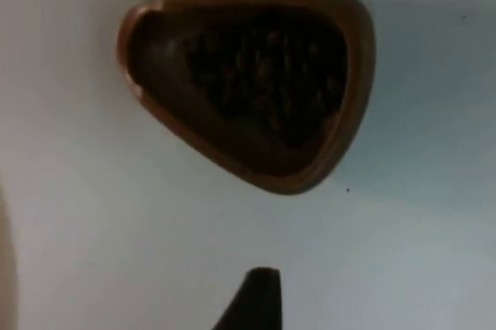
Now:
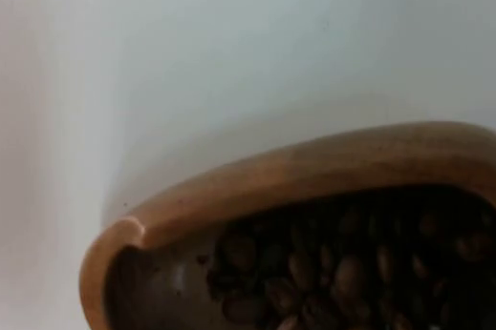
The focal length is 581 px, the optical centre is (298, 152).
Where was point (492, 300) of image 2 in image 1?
on the gripper
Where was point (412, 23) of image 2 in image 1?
out of view
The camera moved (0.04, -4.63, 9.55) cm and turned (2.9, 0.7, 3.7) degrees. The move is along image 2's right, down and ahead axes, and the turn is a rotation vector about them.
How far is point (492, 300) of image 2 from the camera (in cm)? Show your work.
Same point in image 1: it moves with the camera, so can't triangulate
Estimated depth ≈ 10.0 cm
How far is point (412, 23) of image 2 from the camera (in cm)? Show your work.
Same point in image 1: out of view, so can't triangulate
Estimated depth ≈ 11.7 cm
